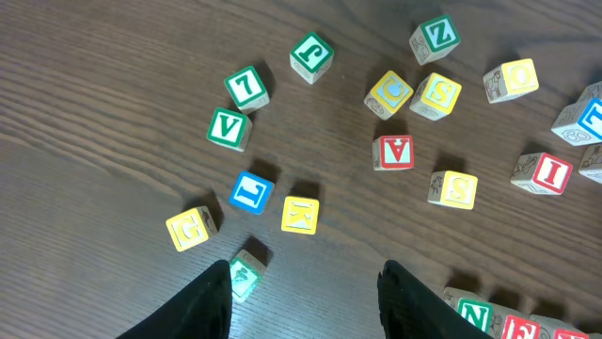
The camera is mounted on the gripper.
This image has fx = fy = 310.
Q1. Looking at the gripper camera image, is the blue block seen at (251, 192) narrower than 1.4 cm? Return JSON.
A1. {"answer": false}

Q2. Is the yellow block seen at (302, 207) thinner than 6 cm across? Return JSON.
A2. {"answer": true}

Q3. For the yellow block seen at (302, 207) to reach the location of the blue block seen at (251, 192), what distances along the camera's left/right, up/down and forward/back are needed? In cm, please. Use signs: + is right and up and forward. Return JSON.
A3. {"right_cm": -4.4, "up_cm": 1.3, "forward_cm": 0.1}

